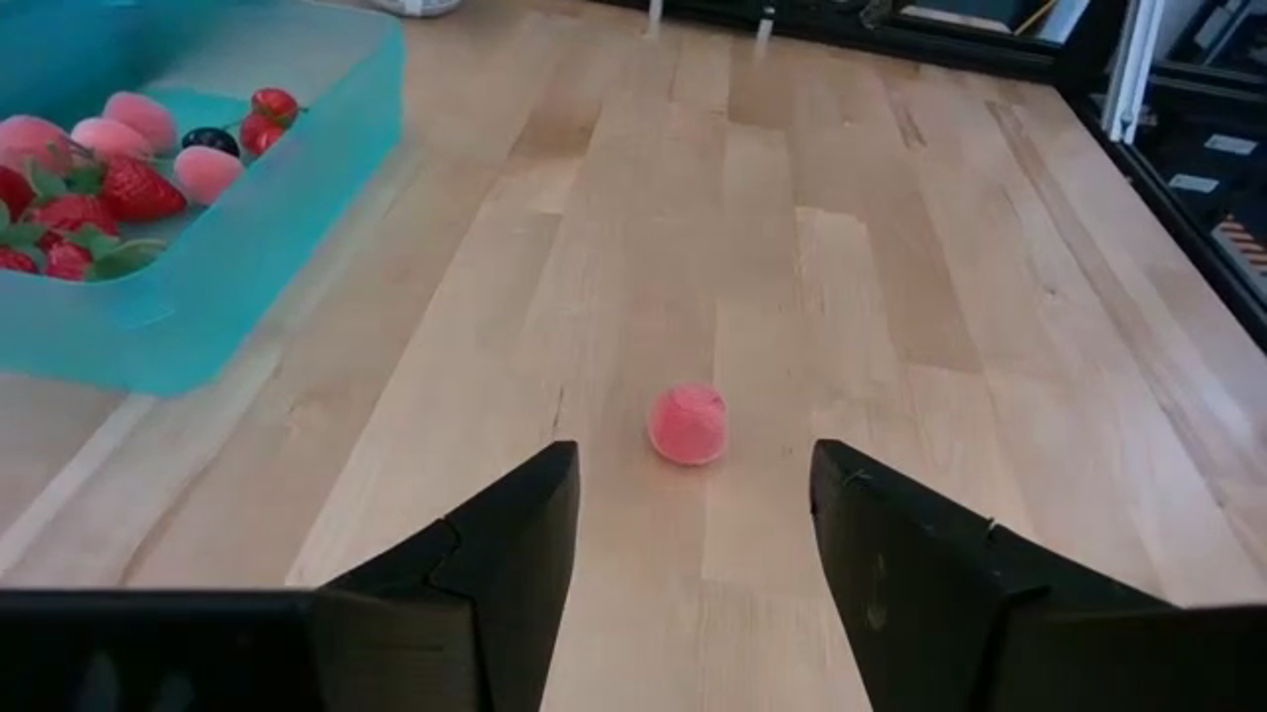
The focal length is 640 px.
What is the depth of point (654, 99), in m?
0.493
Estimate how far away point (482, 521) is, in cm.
7.6
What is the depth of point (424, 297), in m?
0.313
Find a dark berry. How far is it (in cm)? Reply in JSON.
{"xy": [208, 137], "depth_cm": 34.4}
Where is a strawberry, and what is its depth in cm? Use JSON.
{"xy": [143, 198], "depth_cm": 31.3}
